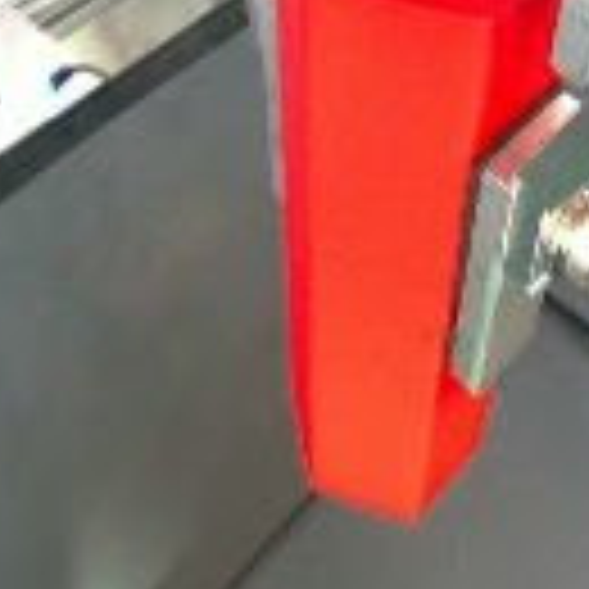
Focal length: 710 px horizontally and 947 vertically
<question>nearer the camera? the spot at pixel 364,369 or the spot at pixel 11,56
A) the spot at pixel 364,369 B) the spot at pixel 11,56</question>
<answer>A)</answer>
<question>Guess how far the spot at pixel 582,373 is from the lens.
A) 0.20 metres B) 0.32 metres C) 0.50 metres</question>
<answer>C)</answer>
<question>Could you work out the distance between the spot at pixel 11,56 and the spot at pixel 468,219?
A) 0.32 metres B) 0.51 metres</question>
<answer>B)</answer>
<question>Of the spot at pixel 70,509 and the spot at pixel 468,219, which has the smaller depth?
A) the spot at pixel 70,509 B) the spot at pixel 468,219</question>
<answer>B)</answer>
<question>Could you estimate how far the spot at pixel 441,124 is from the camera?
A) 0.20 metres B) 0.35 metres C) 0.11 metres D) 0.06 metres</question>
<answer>C)</answer>
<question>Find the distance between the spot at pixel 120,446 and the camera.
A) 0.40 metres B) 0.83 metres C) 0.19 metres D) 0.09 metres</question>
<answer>A)</answer>
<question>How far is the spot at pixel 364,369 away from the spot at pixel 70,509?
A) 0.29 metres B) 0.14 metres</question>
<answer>A)</answer>
